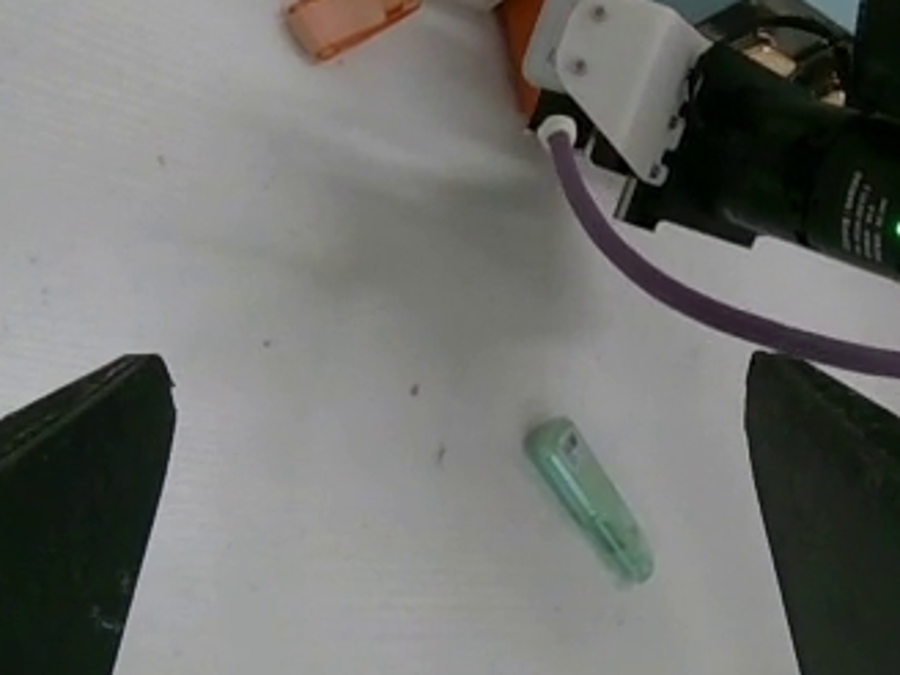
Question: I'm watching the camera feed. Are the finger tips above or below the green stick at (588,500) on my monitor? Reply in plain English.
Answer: The finger tips appear above the green stick at (588,500) in the frame.

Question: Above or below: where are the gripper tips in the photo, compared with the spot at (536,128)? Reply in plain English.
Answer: The gripper tips appear below the spot at (536,128) in the photo.

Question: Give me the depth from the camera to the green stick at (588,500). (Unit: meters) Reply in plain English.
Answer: Seen from the camera, the green stick at (588,500) lies at a depth of 0.464 metres.

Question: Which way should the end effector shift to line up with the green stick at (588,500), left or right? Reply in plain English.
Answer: To reach the green stick at (588,500), the hand has to go right.

